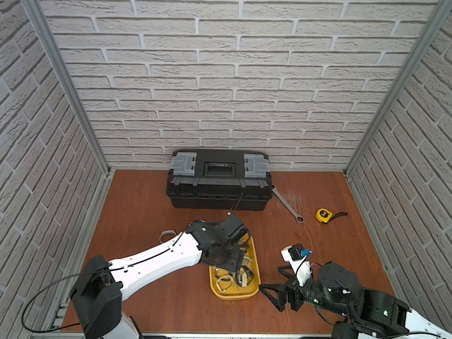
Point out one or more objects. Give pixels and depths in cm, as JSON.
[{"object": "silver combination wrench", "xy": [299, 219], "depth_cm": 105.4}]
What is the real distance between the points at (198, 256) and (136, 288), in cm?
13.7
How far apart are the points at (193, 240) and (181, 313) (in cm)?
41.1
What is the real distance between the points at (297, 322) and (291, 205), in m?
0.465
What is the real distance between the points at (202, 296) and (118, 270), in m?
0.480
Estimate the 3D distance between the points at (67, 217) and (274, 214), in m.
0.812
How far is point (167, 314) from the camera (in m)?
0.828
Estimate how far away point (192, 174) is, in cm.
97.3
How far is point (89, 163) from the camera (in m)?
1.128
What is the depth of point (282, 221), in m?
1.053
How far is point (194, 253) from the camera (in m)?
0.527
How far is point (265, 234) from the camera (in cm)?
101.7
